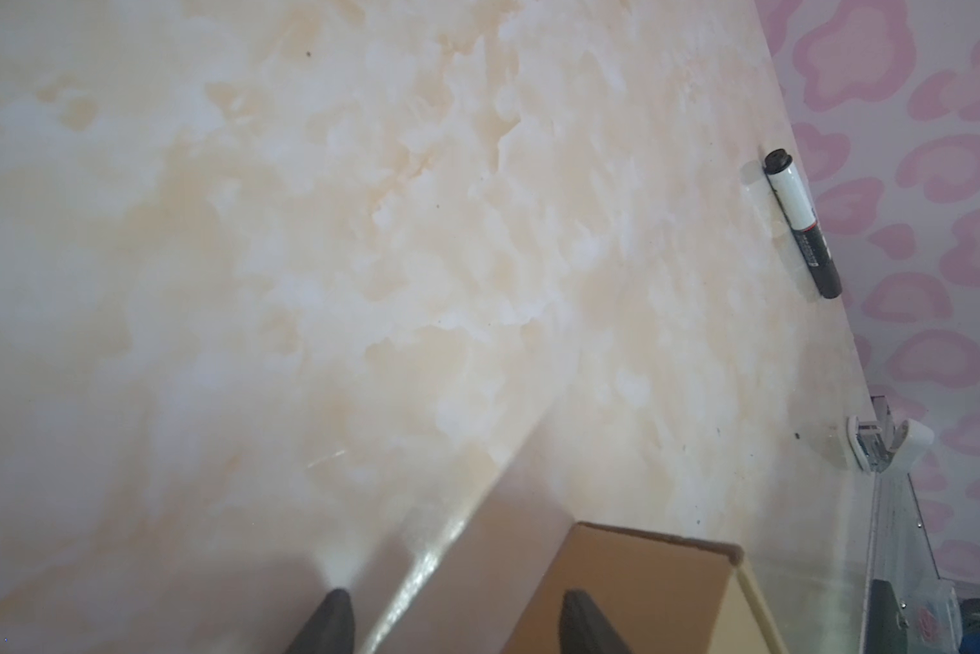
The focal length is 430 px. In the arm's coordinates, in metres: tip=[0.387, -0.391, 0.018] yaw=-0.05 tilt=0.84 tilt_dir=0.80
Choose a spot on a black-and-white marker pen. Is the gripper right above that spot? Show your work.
Black-and-white marker pen: pixel (789, 189)
Spot straight below the gripper: (402, 592)
Error right in the picture ~ 0.324 m
Error up in the picture ~ 0.202 m
Picture right, in the arm's axes = (cos(yaw), sin(yaw)) = (cos(-0.05), sin(-0.05)) = (0.999, -0.050)
Picture up, in the arm's axes = (-sin(yaw), cos(yaw)) = (0.050, 0.999)
Move = error right * picture right + error up * picture up = 0.324 * (0.999, -0.050) + 0.202 * (0.050, 0.999) = (0.334, 0.186) m
Goal = tip + move = (0.387, -0.391) + (0.334, 0.186) = (0.721, -0.205) m
Length of the move = sqrt(0.334**2 + 0.186**2) = 0.382 m
Lined up (within 0.02 m)? 0.382 >= 0.02, so no
